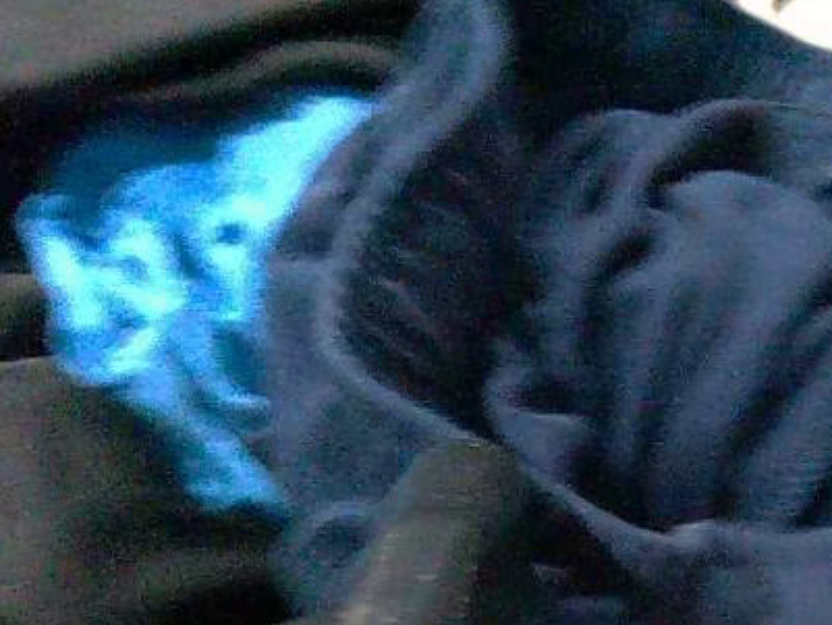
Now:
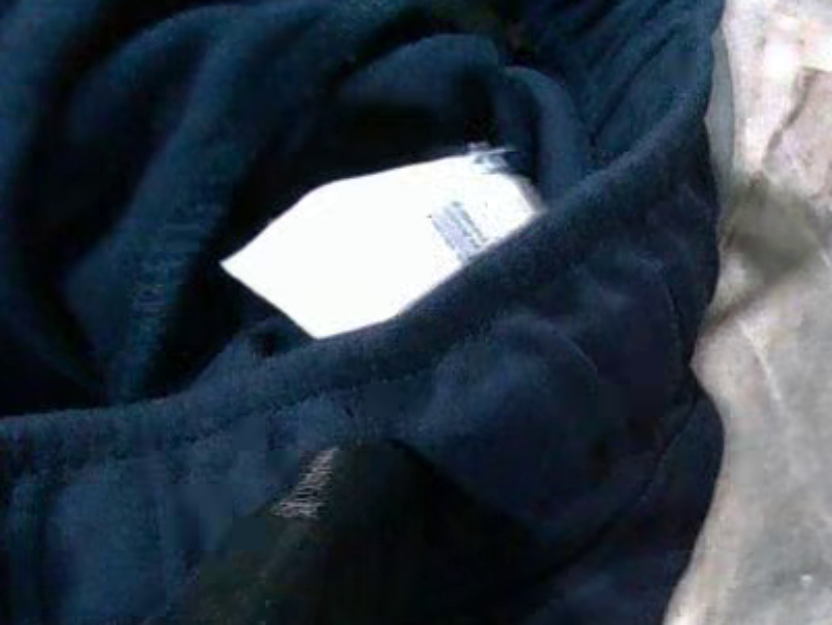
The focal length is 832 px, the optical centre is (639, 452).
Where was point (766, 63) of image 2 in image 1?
out of view
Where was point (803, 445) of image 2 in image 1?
out of view
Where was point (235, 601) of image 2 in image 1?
on the gripper
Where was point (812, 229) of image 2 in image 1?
out of view
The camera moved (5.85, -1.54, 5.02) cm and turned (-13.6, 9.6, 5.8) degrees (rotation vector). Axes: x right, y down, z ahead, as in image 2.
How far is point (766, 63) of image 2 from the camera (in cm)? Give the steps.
In image 1: out of view, so can't triangulate
Depth by eye ~ 102.6 cm
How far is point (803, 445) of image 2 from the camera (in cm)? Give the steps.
In image 1: out of view, so can't triangulate
Depth by eye ~ 79.8 cm
